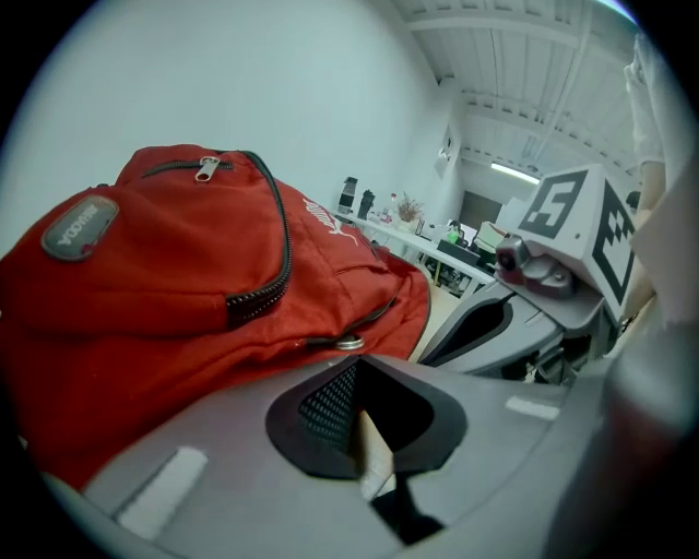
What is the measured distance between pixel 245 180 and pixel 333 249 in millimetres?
105

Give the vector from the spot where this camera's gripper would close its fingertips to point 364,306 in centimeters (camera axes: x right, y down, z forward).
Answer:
(0.1, -3.1, 2.3)

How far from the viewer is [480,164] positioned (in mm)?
2883

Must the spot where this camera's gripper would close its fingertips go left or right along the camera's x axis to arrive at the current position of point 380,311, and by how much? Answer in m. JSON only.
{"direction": "right", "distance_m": 0.021}

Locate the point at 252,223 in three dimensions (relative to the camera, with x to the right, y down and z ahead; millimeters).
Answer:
(-61, -34, 89)

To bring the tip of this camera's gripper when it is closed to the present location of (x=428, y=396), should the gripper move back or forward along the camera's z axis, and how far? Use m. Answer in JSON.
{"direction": "back", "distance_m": 0.056}

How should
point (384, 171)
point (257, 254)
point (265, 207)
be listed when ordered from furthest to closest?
point (384, 171), point (265, 207), point (257, 254)

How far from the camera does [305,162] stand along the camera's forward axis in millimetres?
837

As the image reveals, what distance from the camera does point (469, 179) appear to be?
11.739 ft

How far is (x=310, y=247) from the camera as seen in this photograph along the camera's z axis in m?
0.143

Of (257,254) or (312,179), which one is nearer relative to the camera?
(257,254)

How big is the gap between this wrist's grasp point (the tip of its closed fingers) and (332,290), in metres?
0.051

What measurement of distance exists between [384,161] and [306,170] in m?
0.842

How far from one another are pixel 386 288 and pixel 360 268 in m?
0.036

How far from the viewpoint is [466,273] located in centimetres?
72.4

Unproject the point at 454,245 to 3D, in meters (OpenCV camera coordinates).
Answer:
(0.592, -0.193, 0.862)

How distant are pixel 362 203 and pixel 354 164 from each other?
14.30 inches

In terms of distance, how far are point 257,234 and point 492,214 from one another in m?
5.951

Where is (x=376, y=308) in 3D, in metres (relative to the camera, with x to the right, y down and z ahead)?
(0.022, 0.028, 0.152)

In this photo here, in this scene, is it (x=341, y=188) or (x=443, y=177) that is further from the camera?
(x=443, y=177)

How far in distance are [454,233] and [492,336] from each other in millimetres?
2065

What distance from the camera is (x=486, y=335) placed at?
0.304 feet

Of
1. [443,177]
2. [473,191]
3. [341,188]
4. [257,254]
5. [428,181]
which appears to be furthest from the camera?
[473,191]

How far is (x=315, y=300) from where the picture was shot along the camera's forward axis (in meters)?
0.115

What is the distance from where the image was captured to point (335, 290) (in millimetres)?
123

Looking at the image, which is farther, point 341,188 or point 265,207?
point 341,188

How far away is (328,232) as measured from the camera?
0.163m
